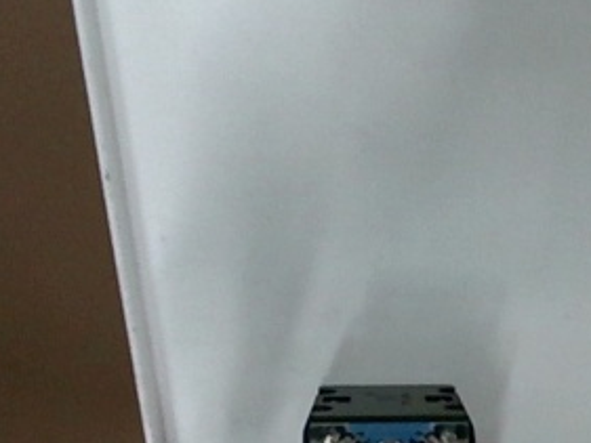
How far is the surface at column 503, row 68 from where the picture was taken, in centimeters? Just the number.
18.4
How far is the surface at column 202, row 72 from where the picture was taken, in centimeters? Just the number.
19.2
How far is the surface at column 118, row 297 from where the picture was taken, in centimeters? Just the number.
21.6
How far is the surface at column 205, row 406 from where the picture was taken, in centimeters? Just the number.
20.1
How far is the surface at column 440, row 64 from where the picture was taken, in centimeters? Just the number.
18.6
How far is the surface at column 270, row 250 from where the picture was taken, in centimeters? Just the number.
19.5
